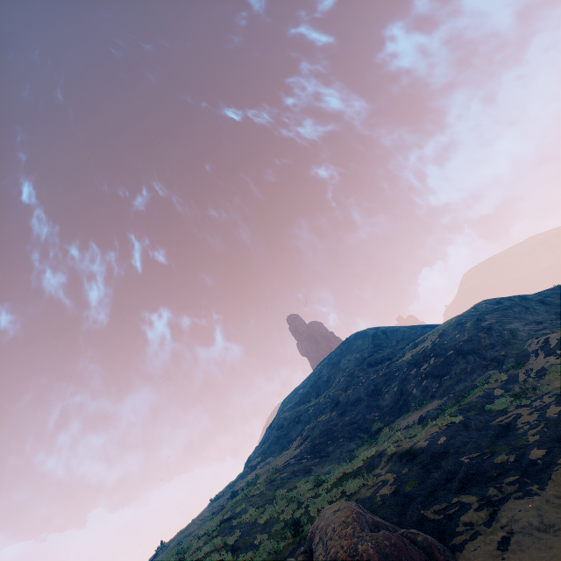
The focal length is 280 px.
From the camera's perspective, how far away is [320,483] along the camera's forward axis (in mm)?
15695

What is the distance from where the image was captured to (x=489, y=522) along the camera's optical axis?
813cm

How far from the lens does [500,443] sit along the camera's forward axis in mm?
11352

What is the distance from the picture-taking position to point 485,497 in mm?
9078

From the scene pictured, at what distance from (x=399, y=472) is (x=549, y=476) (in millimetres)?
5142

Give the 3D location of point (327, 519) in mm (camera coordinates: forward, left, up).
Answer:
(8969, -1499, -7637)

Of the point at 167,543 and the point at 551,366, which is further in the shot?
the point at 167,543

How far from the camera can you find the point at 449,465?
1127 centimetres

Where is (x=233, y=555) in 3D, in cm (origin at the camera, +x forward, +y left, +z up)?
(1283, 214, -1257)

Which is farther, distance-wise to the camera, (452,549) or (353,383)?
(353,383)

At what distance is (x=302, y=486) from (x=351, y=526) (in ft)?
31.8

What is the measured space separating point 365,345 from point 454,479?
32719mm

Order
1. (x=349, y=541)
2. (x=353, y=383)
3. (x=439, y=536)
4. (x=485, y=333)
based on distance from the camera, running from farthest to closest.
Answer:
(x=353, y=383) → (x=485, y=333) → (x=439, y=536) → (x=349, y=541)

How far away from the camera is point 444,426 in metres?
13.8

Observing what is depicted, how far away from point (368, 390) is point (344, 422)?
450cm

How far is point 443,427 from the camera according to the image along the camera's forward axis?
543 inches

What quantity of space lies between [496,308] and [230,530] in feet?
97.5

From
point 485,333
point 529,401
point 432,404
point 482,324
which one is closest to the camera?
point 529,401

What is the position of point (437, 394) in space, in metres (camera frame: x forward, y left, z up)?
(20.78, -11.66, -8.47)

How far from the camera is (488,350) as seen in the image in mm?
21453

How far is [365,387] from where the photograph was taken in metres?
30.1

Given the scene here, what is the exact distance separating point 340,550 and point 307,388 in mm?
38338

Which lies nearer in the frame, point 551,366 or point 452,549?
point 452,549
